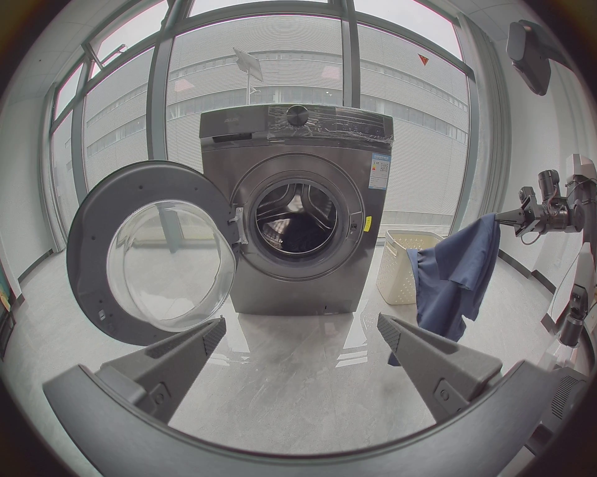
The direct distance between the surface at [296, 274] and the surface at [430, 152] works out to 63.4 inches.
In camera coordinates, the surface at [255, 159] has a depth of 16.8 inches.
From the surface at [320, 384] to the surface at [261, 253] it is 20.6 inches.
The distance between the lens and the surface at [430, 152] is 43.7 inches.
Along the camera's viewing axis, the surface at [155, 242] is 10.3 inches out.
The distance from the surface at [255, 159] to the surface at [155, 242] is 13.0 inches.
